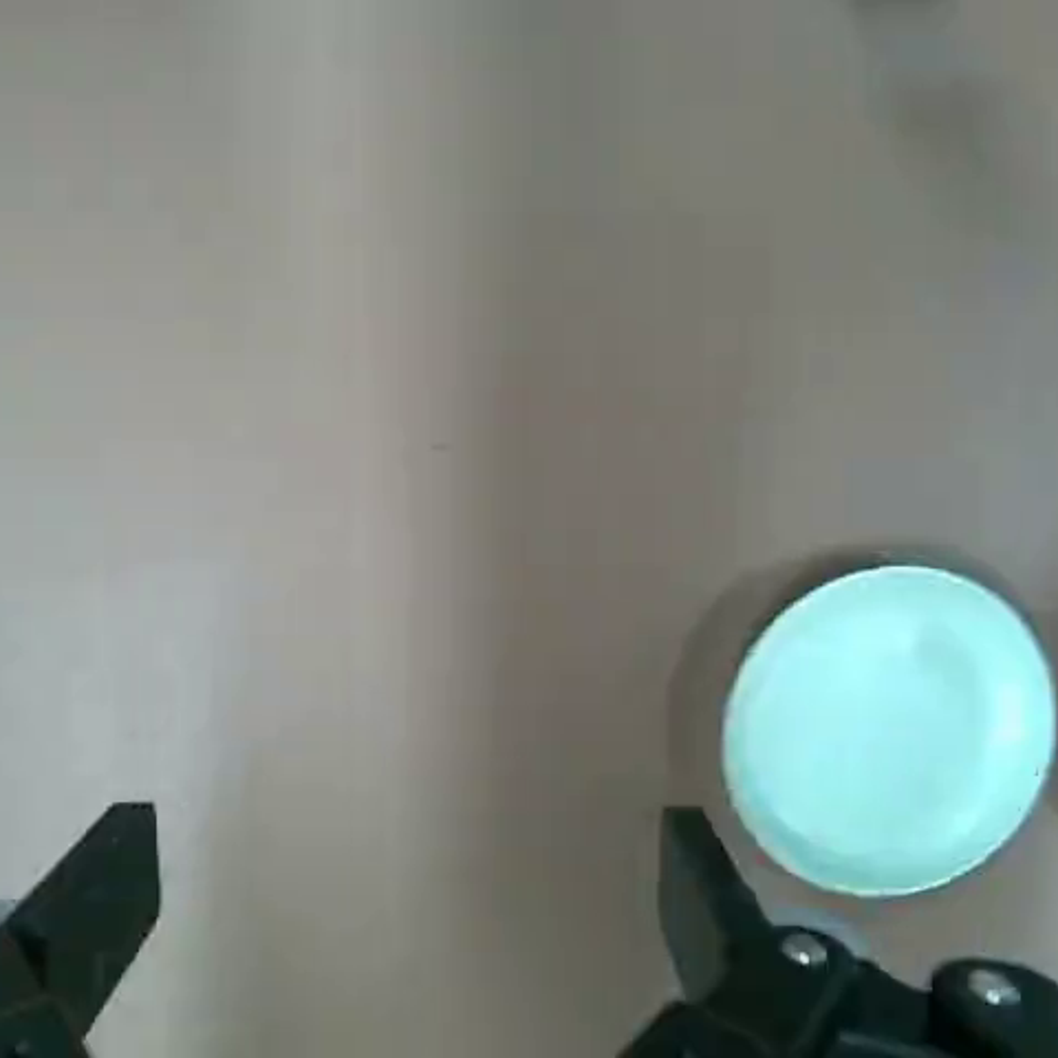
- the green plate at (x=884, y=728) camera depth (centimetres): 51.0
